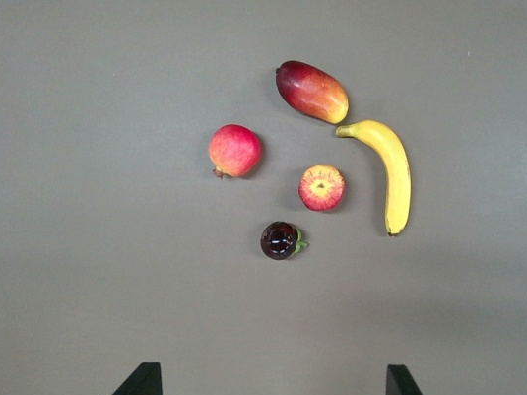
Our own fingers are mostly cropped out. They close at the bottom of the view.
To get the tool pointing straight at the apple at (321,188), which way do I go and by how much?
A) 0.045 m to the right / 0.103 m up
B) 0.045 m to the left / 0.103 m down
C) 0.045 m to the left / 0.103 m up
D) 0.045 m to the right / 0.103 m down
A
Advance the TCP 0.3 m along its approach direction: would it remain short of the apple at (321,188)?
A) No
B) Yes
B
